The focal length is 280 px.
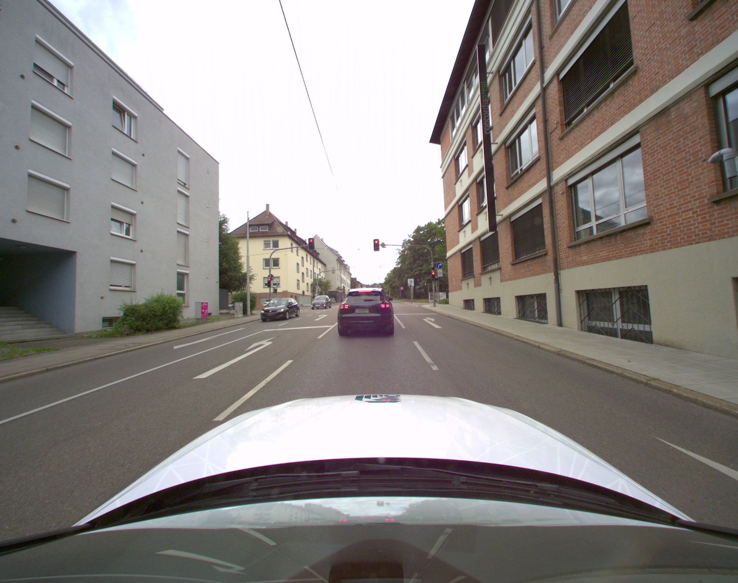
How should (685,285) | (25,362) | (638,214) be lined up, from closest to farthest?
(685,285) < (638,214) < (25,362)

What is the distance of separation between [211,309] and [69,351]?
13062 millimetres

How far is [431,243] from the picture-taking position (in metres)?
47.2

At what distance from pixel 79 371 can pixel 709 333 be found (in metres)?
13.8

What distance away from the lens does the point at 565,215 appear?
9277 millimetres

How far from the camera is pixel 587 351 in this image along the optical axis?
20.1 ft

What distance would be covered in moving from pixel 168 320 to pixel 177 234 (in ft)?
25.2

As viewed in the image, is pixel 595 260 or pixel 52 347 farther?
pixel 52 347

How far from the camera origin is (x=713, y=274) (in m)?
5.27

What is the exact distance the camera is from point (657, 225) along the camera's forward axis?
6305mm

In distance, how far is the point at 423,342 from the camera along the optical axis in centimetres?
812

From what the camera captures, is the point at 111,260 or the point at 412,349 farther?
the point at 111,260

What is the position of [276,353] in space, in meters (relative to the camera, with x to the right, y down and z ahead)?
(-2.50, 1.61, 7.11)

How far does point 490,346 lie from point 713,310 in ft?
13.7

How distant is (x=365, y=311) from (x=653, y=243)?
7.50 m

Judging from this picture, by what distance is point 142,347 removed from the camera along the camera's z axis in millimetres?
9726

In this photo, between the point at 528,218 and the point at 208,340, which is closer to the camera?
the point at 208,340

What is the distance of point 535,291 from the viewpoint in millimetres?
11177

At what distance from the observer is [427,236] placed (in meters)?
46.7

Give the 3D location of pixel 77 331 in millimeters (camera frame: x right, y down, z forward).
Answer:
(-12865, 1797, 11972)

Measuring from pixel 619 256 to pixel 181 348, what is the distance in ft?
43.5

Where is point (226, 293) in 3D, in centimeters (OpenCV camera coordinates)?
(-1299, 28, 2423)

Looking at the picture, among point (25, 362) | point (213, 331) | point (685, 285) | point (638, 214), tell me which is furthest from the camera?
point (213, 331)
